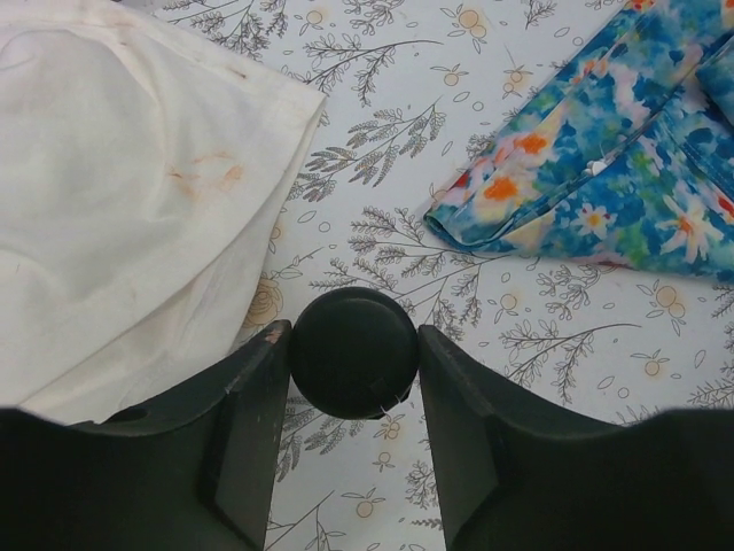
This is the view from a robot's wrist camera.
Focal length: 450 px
> Quick sanity check: point <642, 234> more than 13 inches out from the camera?
No
> What's the distance from my viewpoint to point <561, 211>?
Roughly 9 inches
> From where this photo was taken, how far away is point <155, 271>?
Roughly 8 inches
> which is nearer, point <193, 462> or point <567, 214>
Point <193, 462>
